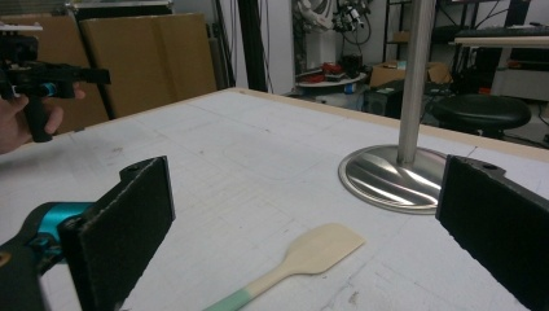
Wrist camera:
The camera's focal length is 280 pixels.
Input: Depth comparison between the spatula at column 304, row 255 and the surface at column 297, row 80: which is farther?
Output: The surface at column 297, row 80.
Input: What's the spatial distance between the surface at column 277, row 263 and the spatula at column 304, row 255?
Output: 2.3 centimetres.
Input: Say whether the surface at column 122, row 287 is located less than 10 centimetres from the camera that shot this. (Y/N)
Output: Y.
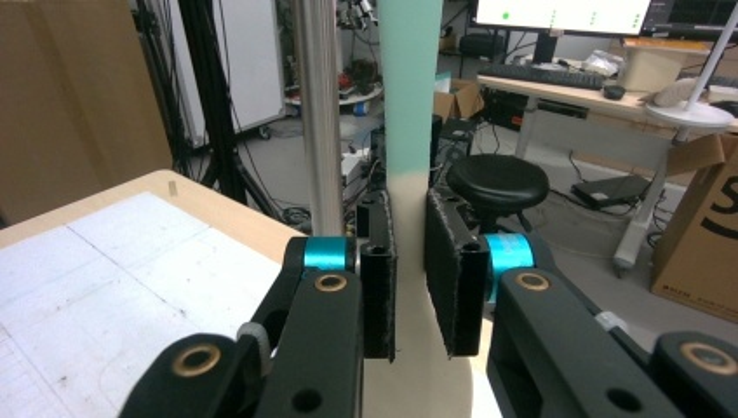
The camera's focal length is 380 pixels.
Input: Depth comparison between the surface at column 235, row 72 and the surface at column 60, row 314: which is farther?
Output: The surface at column 235, row 72.
Input: What's the spatial distance between the surface at column 235, row 72 and the surface at column 625, row 105?
Output: 196.2 centimetres.
Input: Say whether the surface at column 60, row 202 is located less than 300 centimetres from the camera that shot this. (Y/N)
Output: Y.
